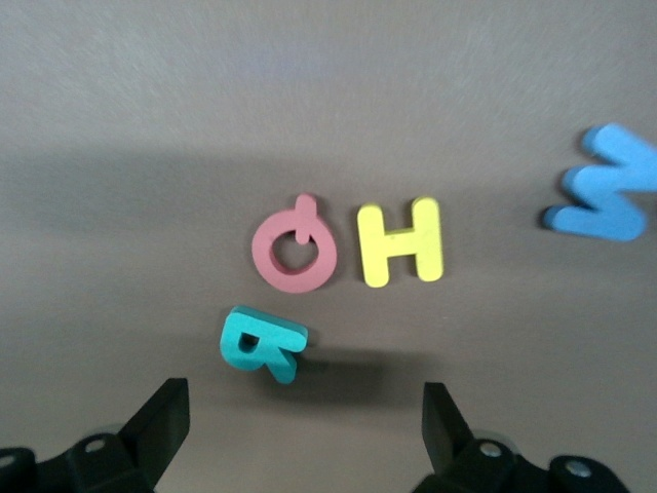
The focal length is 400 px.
Tell me the sideways distance I'd have to cover to line up with the yellow letter at 421,240. Measure in inches.
Answer: The off-center distance of the yellow letter at 421,240 from the gripper centerline is 1.7 in to the right.
I need the distance from the fingertips to the pink letter at 300,220. Measure in inches.
Answer: The pink letter at 300,220 sits 3.0 in from the gripper's fingertips.
In the camera's picture, would you move the gripper up or down to point at the yellow letter at 421,240?
Answer: As shown by the wrist cam, the gripper reaches the yellow letter at 421,240 in aim by moving up.
